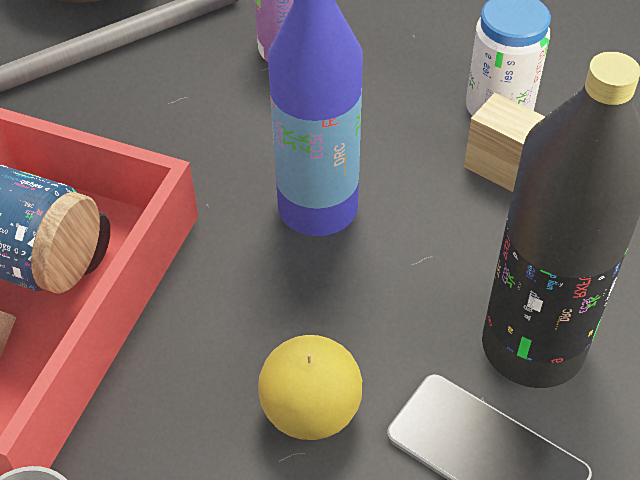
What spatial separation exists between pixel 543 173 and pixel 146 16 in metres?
0.579

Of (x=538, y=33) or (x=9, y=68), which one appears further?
(x=9, y=68)

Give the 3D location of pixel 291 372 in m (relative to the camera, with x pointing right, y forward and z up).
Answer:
(-0.021, 0.753, -0.099)

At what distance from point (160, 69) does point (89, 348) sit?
0.382m

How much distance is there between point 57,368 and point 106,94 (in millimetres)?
382

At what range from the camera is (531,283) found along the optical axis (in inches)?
28.58

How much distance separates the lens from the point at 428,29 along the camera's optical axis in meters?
1.103

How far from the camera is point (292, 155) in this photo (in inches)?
33.42

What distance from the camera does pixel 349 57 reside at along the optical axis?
0.782 metres

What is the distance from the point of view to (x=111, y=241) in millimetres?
921

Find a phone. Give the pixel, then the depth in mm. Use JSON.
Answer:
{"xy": [475, 439], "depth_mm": 789}

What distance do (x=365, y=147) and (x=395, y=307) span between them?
19.2 cm

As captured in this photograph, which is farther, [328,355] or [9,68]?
[9,68]

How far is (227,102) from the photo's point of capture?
1.036 m

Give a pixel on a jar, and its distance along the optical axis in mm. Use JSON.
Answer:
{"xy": [508, 52], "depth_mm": 926}

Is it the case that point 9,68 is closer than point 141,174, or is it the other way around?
point 141,174

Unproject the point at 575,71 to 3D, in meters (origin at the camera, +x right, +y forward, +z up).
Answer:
(0.270, 1.059, 0.178)

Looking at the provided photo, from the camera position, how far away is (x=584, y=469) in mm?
773

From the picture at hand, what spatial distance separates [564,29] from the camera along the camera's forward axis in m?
1.101
